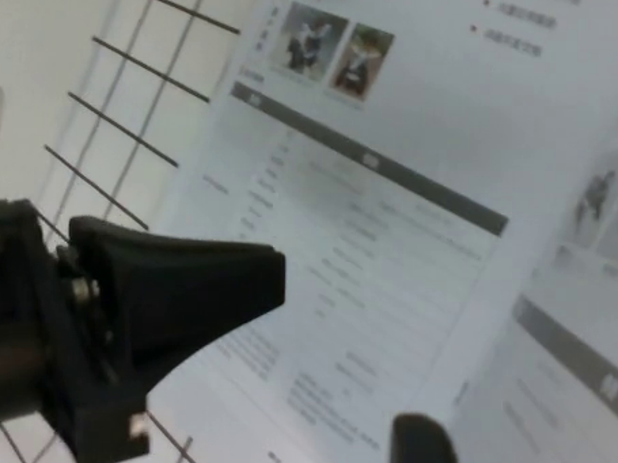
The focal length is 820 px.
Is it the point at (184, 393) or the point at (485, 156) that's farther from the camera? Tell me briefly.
The point at (184, 393).

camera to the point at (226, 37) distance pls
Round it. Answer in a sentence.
That's 46 centimetres.

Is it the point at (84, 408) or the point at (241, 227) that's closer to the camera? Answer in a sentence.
The point at (84, 408) is nearer.

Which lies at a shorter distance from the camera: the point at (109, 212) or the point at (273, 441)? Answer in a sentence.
The nearer one is the point at (273, 441).

